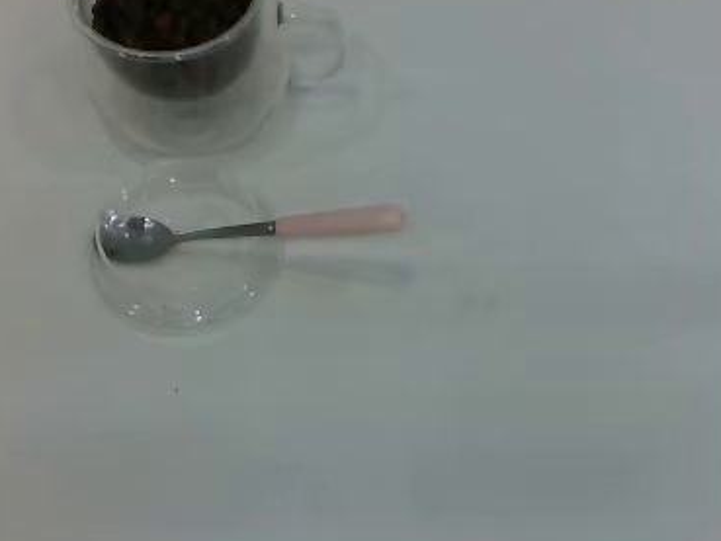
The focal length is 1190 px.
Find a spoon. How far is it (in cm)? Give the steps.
Location: (129, 241)
Opposite edges: (98, 240), (399, 229)
Size in pixels = √((399 - 98)² + (240 - 229)²) = 301 px
Real size ≈ 14.0 cm
Distance = focal length × real size / size in pixels = 1190 × 14.0 / 301 = 55.3 cm
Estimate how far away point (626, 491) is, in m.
0.493
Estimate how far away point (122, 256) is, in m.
0.548
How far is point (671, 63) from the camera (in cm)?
60.3
